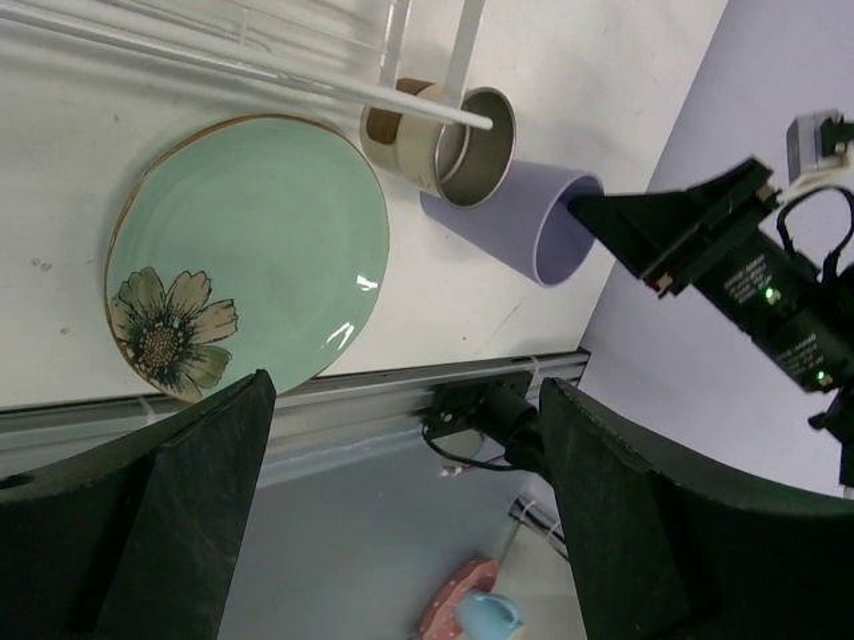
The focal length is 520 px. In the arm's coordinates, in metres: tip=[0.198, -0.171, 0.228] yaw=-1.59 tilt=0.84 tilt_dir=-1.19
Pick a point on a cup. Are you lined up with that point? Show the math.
Cup: at (526, 226)
Where the gripper would land if lowered straight down: (137, 204)
Error right in the picture: about 0.206 m
Error up in the picture: about -0.043 m
Picture right, in the arm's axes = (cos(yaw), sin(yaw)) = (cos(-1.59), sin(-1.59)) = (-0.019, -1.000)
Picture up, in the arm's axes = (-sin(yaw), cos(yaw)) = (1.000, -0.019)
Move = error right * picture right + error up * picture up = 0.206 * (-0.019, -1.000) + (-0.043) * (1.000, -0.019) = (-0.047, -0.205) m
Goal = tip + move = (0.198, -0.171) + (-0.047, -0.205) = (0.151, -0.376) m
Length of the move = sqrt((-0.047)^2 + (-0.205)^2) = 0.210 m
Lined up (within 0.02 m)? 0.210 >= 0.02, so no
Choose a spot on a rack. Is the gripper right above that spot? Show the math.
Rack: at (286, 43)
Where the gripper would land if lowered straight down: (137, 204)
Error right in the picture: about 0.110 m
Error up in the picture: about 0.065 m
Picture right, in the arm's axes = (cos(yaw), sin(yaw)) = (cos(-1.59), sin(-1.59)) = (-0.019, -1.000)
Picture up, in the arm's axes = (-sin(yaw), cos(yaw)) = (1.000, -0.019)
Move = error right * picture right + error up * picture up = 0.110 * (-0.019, -1.000) + 0.065 * (1.000, -0.019) = (0.063, -0.111) m
Goal = tip + move = (0.198, -0.171) + (0.063, -0.111) = (0.261, -0.282) m
Length of the move = sqrt(0.063^2 + (-0.111)^2) = 0.128 m
Lined up (within 0.02 m)? 0.128 >= 0.02, so no
